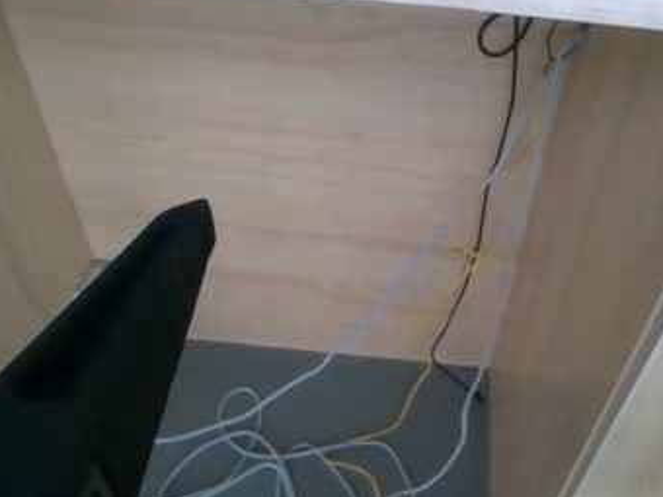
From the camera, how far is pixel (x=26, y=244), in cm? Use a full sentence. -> From the viewpoint of this photo, pixel (x=26, y=244) is 102.5 centimeters away.
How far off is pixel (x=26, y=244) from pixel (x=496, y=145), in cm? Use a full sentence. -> The segment joining pixel (x=496, y=145) and pixel (x=26, y=244) has a length of 70.7 centimeters.
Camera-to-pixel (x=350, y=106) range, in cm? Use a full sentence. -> The camera depth at pixel (x=350, y=106) is 90.5 centimeters.
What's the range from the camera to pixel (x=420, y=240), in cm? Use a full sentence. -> Seen from the camera, pixel (x=420, y=240) lies at a depth of 105.0 centimeters.
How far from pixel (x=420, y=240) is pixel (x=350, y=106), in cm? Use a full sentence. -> From pixel (x=350, y=106) to pixel (x=420, y=240) it is 26.4 centimeters.
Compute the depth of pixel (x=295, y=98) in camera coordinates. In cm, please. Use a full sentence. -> The depth of pixel (x=295, y=98) is 91.5 centimeters.
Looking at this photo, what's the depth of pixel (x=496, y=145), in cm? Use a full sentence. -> Pixel (x=496, y=145) sits 89.7 centimeters from the camera.
